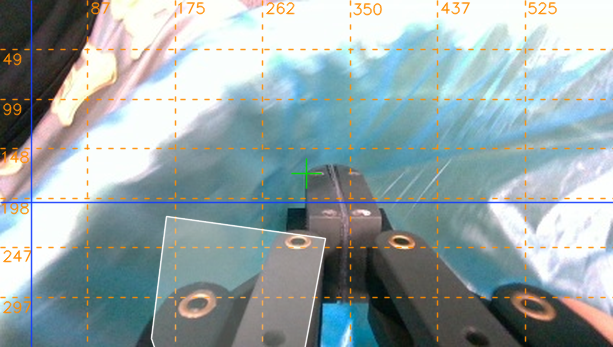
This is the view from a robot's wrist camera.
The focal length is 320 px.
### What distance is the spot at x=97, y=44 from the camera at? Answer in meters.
0.307

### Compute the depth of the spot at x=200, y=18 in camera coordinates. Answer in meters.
0.327

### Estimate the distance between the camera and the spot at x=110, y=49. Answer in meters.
0.311

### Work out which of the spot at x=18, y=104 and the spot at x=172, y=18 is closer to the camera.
spot at x=18, y=104

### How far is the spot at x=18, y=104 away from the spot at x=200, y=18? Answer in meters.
0.182

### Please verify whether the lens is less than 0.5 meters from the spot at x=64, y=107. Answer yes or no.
Yes.

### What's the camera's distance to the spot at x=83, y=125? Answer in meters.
0.294

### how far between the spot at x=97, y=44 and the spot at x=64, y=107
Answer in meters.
0.071

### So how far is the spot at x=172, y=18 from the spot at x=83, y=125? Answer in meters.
0.141

